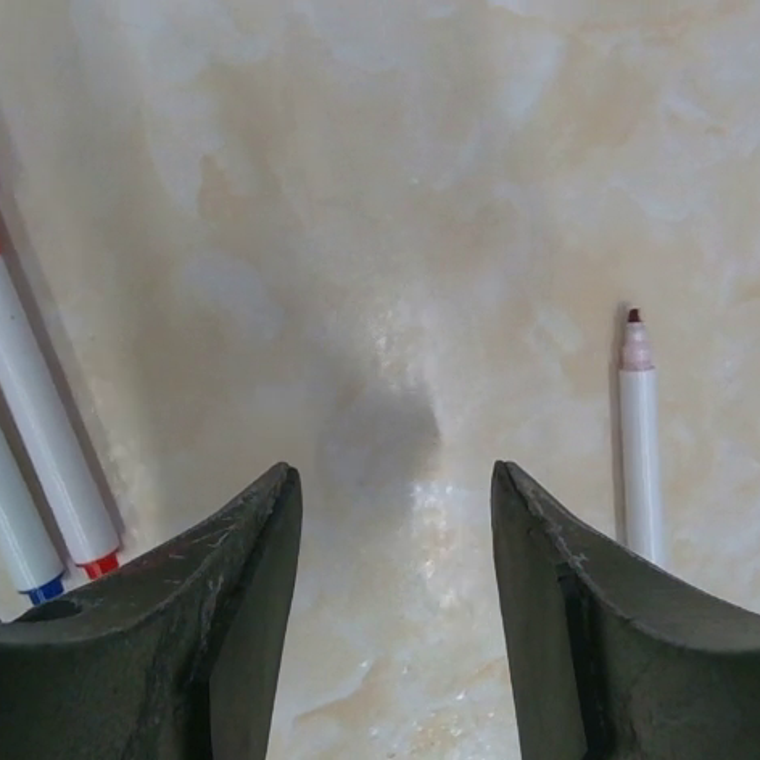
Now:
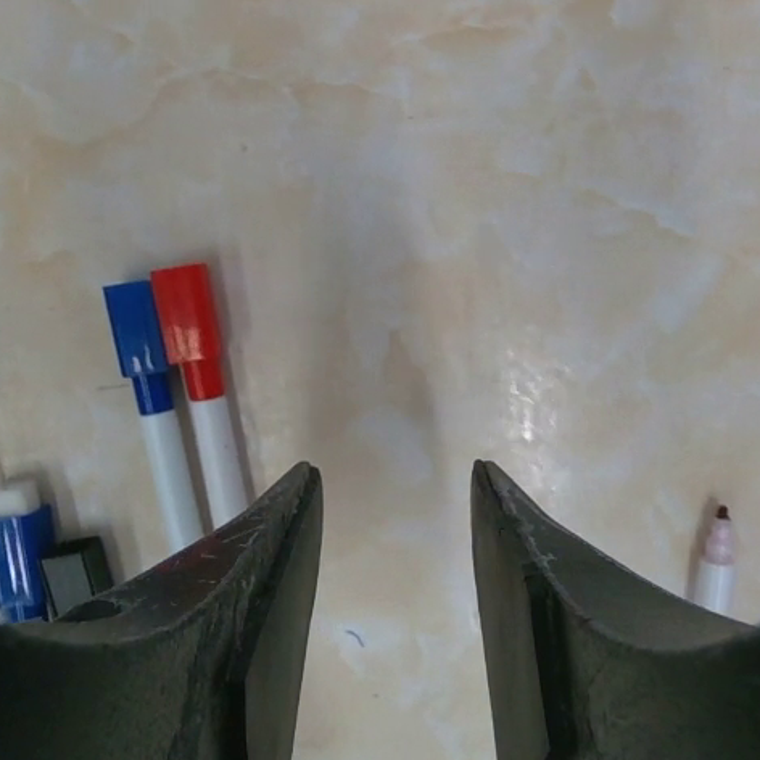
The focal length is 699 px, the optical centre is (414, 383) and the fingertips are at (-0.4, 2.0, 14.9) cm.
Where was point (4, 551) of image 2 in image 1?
out of view
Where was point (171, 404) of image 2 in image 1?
out of view
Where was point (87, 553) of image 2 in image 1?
out of view
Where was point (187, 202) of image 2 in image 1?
out of view
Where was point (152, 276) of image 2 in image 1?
out of view
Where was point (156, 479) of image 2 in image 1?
out of view
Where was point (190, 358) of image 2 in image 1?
out of view
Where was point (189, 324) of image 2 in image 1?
out of view
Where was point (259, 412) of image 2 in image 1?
[52, 275]
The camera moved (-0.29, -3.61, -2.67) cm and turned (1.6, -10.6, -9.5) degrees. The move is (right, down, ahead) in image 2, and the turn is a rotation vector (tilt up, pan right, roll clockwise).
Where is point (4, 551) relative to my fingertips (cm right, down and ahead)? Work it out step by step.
Match in image 1: out of view, so can't triangulate
Depth: about 17.6 cm
Right of the camera: about -10.5 cm
Down from the camera: about 4.3 cm
From the fingertips = (right, down, depth) - fingertips = (-10.5, 4.3, 17.6) - (-0.4, 2.0, 14.9) = (-10.1, 2.3, 2.7) cm
Is that point where the fingertips would close? no
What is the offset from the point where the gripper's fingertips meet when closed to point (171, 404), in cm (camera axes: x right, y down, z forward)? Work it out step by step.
Match in image 1: out of view, so can't triangulate
Depth: about 17.7 cm
Right of the camera = (x - centre x) * depth / focal length = (171 - 414) * 17.7 / 699 = -6.2 cm
Down from the camera = (y - centre y) * depth / focal length = (404 - 383) * 17.7 / 699 = 0.5 cm
From the fingertips = (right, down, depth) - fingertips = (-6.2, 0.5, 17.7) - (-0.4, 2.0, 14.9) = (-5.8, -1.5, 2.8) cm
Is that point where the fingertips would close? no
